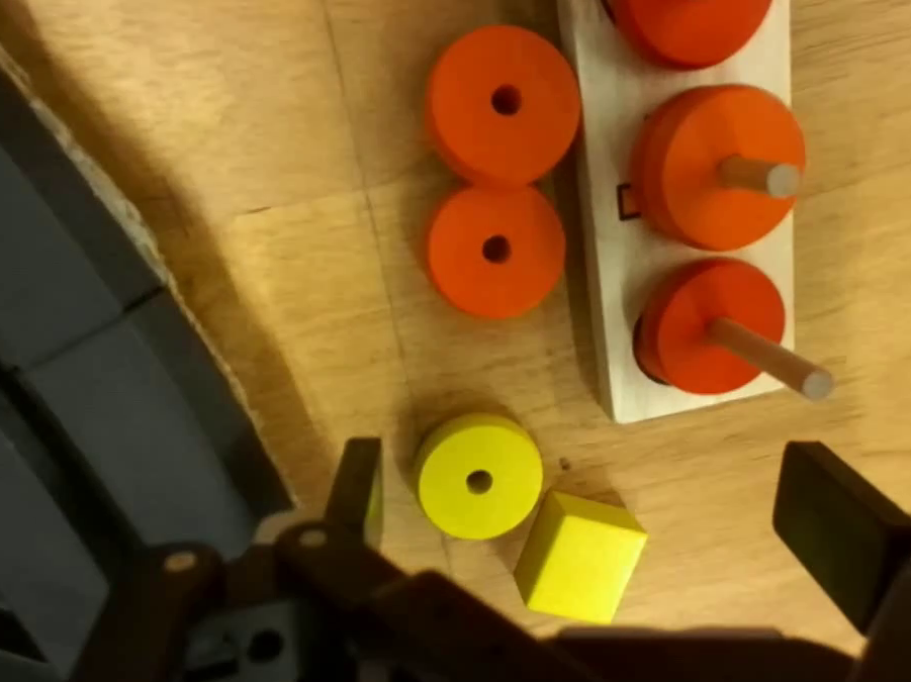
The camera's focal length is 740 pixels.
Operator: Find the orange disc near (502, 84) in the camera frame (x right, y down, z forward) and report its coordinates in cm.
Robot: [1.3, -6.6, 17.3]
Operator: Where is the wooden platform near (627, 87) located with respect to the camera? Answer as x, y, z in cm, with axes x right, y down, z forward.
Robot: [4.4, -6.8, 17.9]
